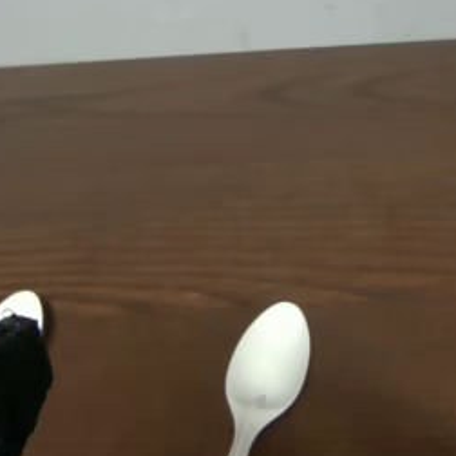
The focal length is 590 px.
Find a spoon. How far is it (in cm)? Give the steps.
Location: (270, 355)
Edge pixels: (226, 376), (296, 394)
Apparent span = √((296 - 226)² + (394 - 376)²) = 72 px
Physical span ≈ 3.5 cm
Distance from the camera = focal length · physical span / apparent span = 590 · 3.5 / 72 = 28.7 cm
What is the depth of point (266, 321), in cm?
30.1
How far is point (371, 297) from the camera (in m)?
0.321
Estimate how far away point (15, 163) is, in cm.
45.7
